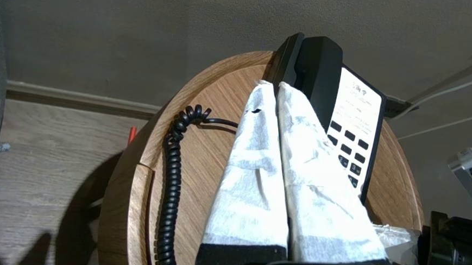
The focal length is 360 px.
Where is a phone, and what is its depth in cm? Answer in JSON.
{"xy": [348, 103], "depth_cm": 41.3}
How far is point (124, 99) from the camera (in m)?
0.847
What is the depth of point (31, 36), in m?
0.578
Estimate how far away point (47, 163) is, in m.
0.823
